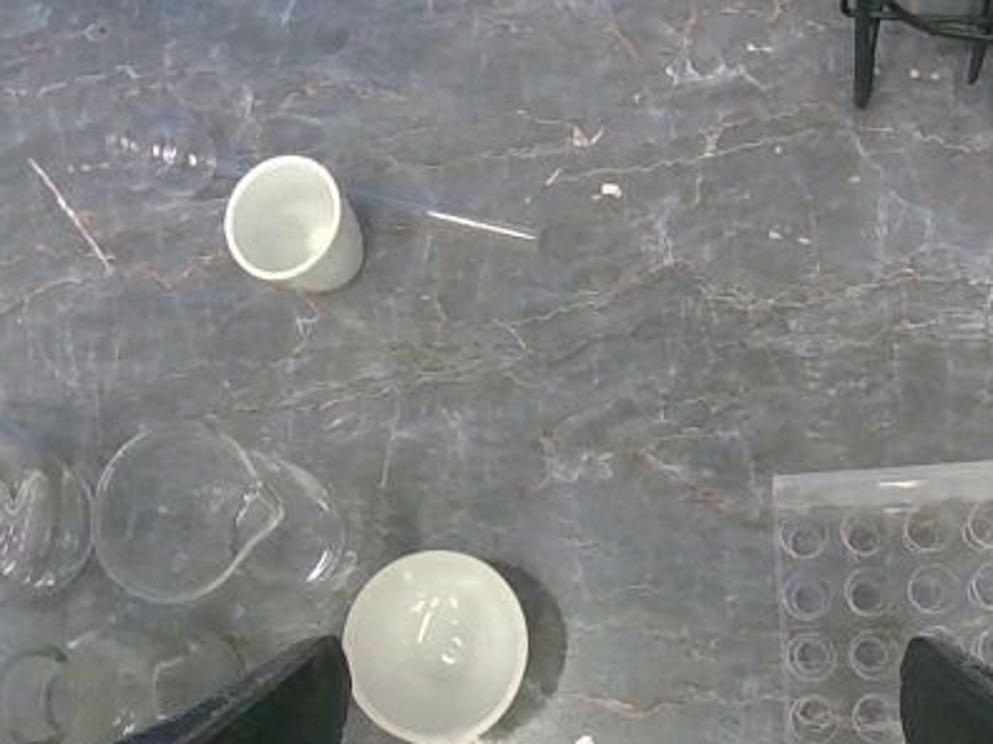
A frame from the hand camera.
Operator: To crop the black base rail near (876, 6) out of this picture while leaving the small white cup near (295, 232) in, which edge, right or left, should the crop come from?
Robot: right
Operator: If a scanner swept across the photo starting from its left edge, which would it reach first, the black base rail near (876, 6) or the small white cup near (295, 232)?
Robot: the small white cup
